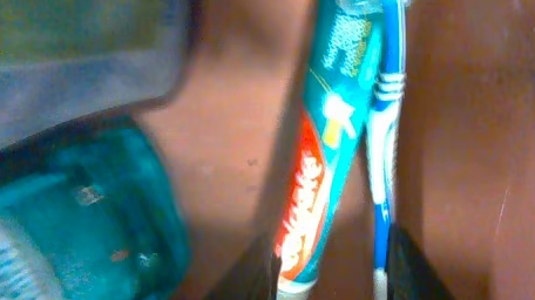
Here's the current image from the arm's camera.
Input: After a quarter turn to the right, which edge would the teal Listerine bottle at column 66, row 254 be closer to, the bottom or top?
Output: top
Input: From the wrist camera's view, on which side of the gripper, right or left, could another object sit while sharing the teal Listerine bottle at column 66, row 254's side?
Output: left
